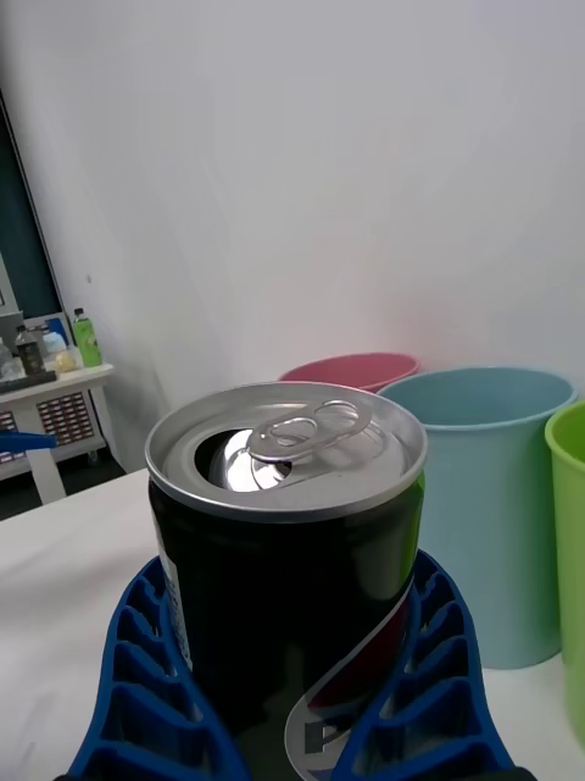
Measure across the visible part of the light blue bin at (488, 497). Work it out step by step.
Actual span ≈ 26.2 cm
Edges: (472, 368), (547, 657)
Span in the image = sqrt((547 - 472)^2 + (657 - 368)^2) = 299 px
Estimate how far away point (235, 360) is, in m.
1.065
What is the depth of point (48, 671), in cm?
48.2
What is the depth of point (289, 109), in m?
0.656
